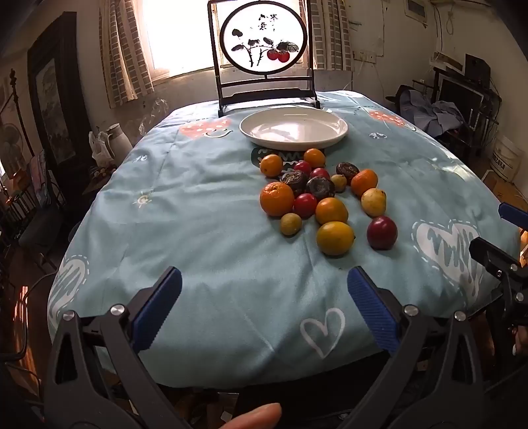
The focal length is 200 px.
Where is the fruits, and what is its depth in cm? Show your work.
Pixel: (322, 195)
Edges: (307, 192), (332, 184)
Size in pixels = √((332 - 307)² + (192 - 184)²) = 26 px
Actual size ≈ 3.7 cm
Depth = focal length × actual size / size in pixels = 200 × 3.7 / 26 = 28.5 cm
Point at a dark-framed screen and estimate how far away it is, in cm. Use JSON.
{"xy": [264, 49], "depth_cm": 54.6}
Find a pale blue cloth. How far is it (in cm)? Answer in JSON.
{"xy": [205, 211], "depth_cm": 28.9}
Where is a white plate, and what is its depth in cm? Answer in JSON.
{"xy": [294, 127], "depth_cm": 48.4}
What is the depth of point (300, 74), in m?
1.120
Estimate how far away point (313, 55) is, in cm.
87.4
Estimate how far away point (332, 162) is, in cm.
36.0
